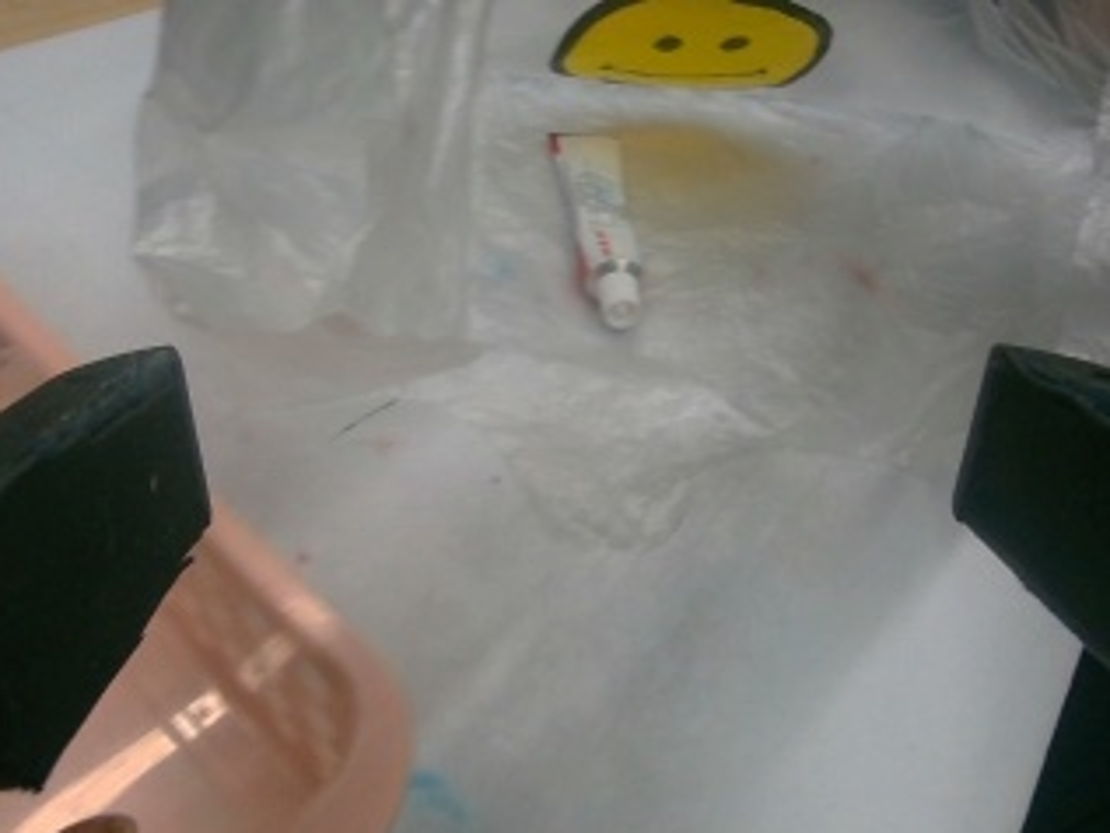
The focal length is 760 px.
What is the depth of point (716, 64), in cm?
33.3
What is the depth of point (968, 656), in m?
0.211
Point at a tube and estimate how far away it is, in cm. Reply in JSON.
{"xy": [597, 225], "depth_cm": 29.7}
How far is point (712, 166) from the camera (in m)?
0.356
